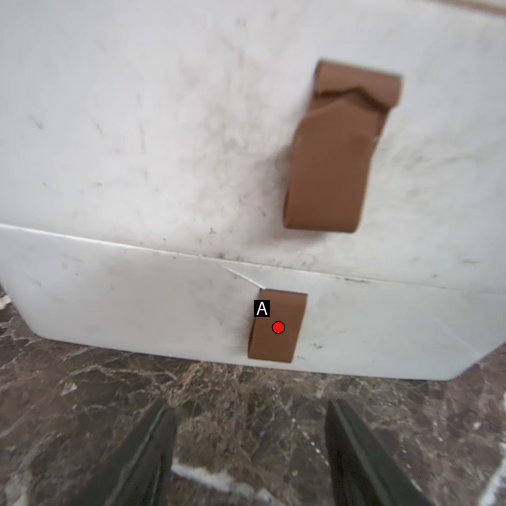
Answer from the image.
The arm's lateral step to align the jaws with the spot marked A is 0.012 m right.
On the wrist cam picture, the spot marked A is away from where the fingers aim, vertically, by 0.006 m up.
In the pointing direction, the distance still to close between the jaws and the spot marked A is 0.033 m.
